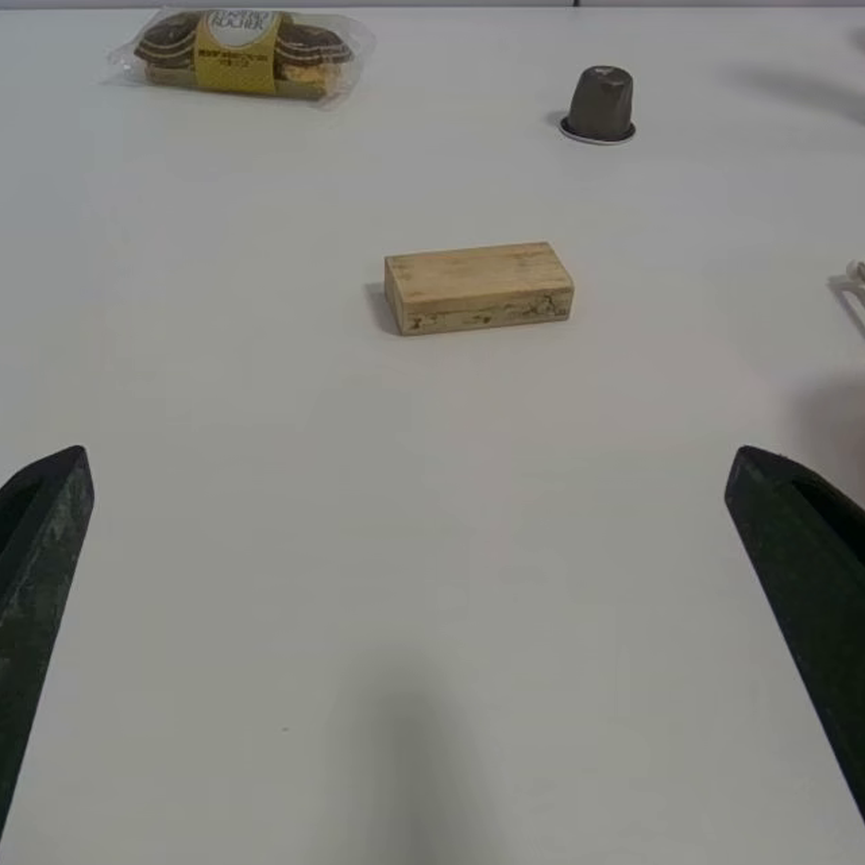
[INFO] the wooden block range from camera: 292 millimeters
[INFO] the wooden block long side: 62 millimeters
